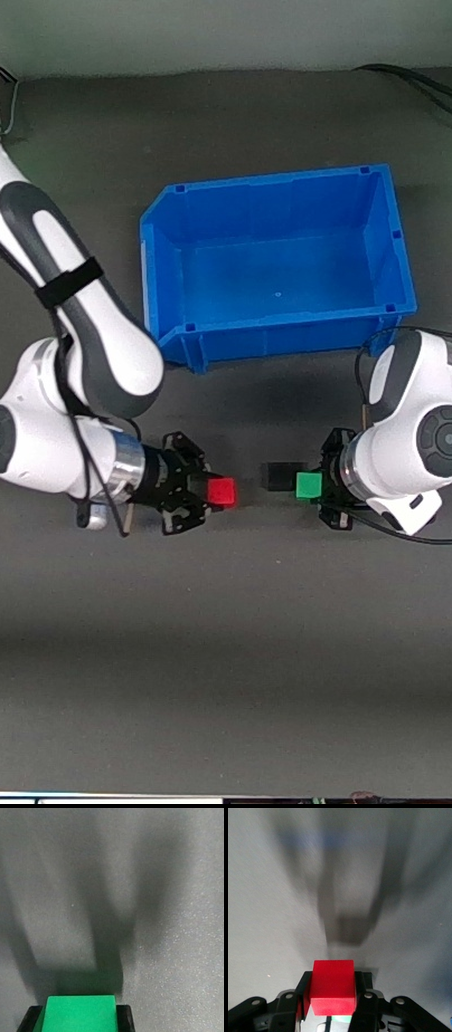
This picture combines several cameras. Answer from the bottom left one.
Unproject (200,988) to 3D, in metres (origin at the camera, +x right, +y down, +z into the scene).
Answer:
(0.045, 0.035, 0.164)

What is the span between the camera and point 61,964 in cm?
16.2

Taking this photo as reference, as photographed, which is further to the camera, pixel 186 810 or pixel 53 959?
pixel 53 959

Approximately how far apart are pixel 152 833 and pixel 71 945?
0.07 meters

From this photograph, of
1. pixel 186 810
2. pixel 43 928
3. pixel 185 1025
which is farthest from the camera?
pixel 185 1025

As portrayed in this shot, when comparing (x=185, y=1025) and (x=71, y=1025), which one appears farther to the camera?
(x=185, y=1025)

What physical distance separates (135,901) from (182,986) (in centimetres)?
5.3

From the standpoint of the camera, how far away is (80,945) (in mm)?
156

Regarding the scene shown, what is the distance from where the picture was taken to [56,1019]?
0.15 meters

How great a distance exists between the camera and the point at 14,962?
6.40 inches

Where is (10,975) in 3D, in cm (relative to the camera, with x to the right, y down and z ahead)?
(-5.4, 3.0, 16.7)

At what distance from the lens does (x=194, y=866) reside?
5.36 inches

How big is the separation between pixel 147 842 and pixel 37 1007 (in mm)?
95

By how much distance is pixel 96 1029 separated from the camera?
141mm

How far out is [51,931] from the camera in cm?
15.3

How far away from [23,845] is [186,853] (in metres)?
0.07

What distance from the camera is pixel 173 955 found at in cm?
15.6

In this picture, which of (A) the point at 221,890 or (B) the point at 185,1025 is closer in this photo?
(A) the point at 221,890

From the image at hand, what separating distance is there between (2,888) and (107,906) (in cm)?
4.9

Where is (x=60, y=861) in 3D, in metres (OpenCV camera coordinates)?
(-0.023, -0.025, 0.138)

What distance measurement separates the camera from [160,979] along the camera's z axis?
0.533 feet

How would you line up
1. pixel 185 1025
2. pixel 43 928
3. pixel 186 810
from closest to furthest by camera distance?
1. pixel 186 810
2. pixel 43 928
3. pixel 185 1025
